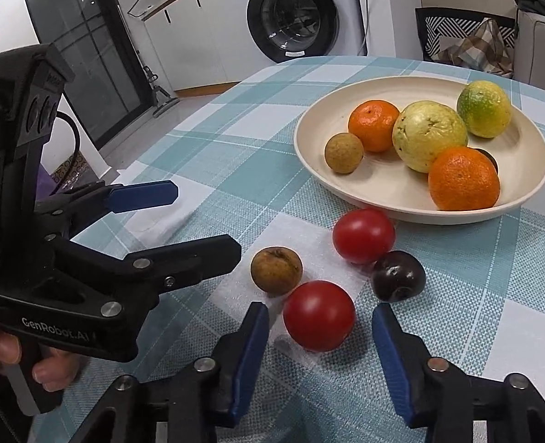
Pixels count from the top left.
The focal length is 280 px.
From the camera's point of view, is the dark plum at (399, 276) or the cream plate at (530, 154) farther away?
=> The cream plate is farther.
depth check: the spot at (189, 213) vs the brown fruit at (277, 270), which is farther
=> The spot at (189, 213) is more distant.
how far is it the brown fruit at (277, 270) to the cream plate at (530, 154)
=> About 199 millimetres apart.
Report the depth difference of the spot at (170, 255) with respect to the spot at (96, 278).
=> About 21 millimetres further away.
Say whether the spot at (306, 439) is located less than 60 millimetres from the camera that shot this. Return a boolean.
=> False
